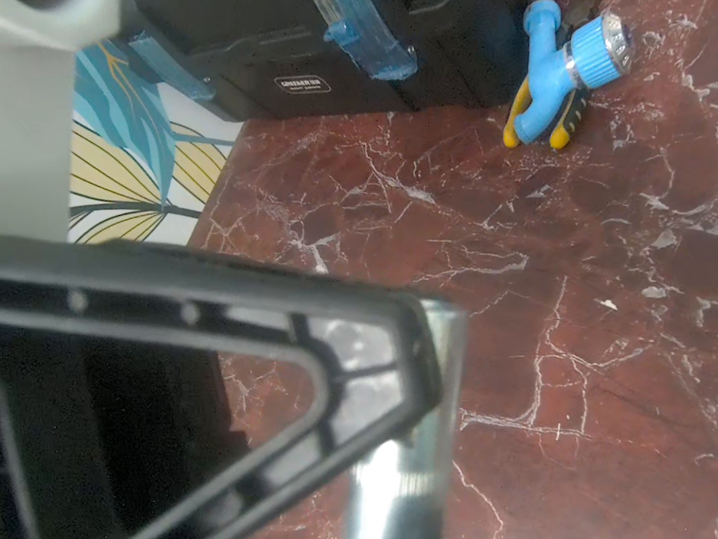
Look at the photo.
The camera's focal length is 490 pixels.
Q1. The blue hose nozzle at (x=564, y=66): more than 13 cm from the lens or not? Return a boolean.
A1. True

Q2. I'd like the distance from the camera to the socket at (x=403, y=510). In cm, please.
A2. 7.2 cm

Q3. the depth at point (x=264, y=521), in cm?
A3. 7.1 cm

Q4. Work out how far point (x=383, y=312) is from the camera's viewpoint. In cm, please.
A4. 6.6 cm

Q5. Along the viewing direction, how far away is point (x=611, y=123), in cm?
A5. 32.3 cm

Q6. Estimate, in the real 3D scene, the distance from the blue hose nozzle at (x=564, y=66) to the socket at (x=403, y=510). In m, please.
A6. 0.320 m

